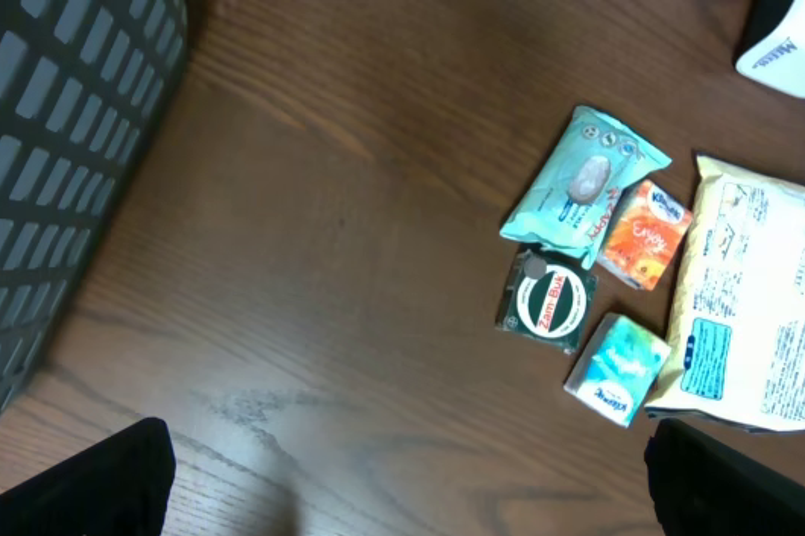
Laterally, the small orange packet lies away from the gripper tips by 0.19 m to the right.
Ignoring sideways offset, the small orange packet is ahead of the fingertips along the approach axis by 0.29 m.
